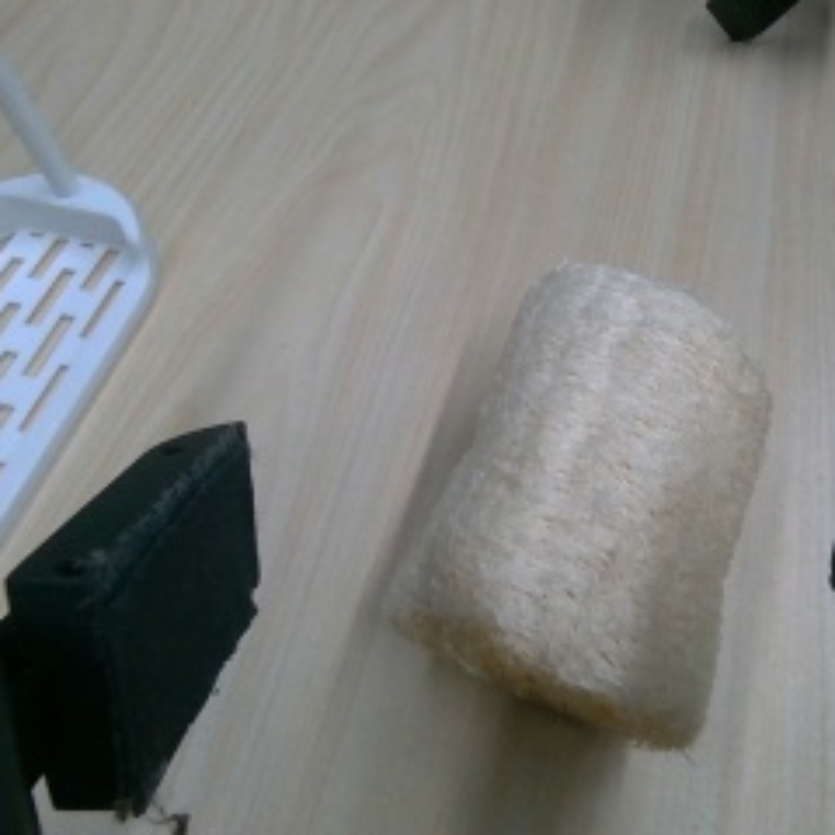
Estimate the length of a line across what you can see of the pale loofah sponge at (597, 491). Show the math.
Actual span ~ 5.1 cm
Edges: (478, 437), (731, 552)
Span in the image = sqrt((731 - 478)**2 + (552 - 437)**2) = 278 px
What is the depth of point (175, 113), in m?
0.267
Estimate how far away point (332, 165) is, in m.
0.255
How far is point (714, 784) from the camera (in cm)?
16.3
